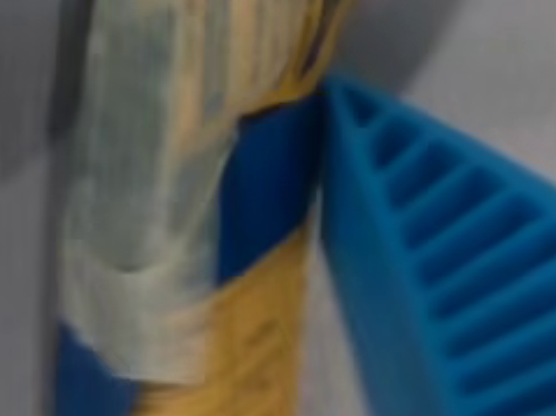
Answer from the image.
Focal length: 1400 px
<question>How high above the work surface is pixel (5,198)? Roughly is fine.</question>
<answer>approximately 0 centimetres</answer>
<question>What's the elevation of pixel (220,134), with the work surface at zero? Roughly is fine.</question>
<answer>approximately 3 centimetres</answer>
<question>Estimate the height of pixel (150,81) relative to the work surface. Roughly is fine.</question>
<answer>approximately 3 centimetres</answer>
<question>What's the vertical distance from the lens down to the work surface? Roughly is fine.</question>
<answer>approximately 19 centimetres</answer>
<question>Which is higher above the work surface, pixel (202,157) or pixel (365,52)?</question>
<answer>pixel (202,157)</answer>
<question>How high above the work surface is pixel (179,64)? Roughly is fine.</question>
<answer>approximately 3 centimetres</answer>
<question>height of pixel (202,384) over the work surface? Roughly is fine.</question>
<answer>approximately 3 centimetres</answer>
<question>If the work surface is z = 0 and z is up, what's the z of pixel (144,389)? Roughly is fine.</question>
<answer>approximately 3 centimetres</answer>
